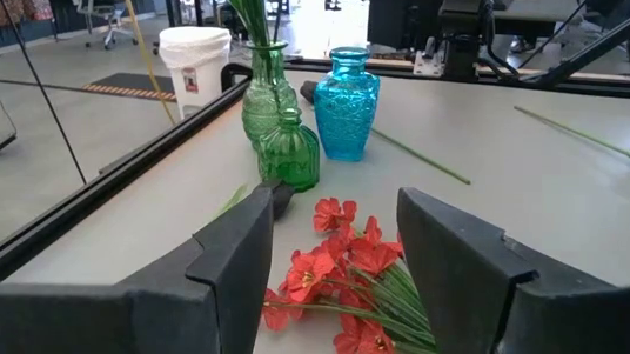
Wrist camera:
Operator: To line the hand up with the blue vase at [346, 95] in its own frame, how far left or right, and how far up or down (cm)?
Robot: 3.9 to the right / 3.6 down
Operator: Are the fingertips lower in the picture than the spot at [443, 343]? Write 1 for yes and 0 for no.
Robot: 0
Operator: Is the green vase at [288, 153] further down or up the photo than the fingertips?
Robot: up
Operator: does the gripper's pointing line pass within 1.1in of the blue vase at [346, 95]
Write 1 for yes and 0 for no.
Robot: 0
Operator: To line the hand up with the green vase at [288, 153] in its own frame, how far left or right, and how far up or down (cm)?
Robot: 2.3 to the left / 8.6 down
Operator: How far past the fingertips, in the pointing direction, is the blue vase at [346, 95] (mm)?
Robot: 318
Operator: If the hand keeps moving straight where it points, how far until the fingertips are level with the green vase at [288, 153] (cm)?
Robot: 27.2
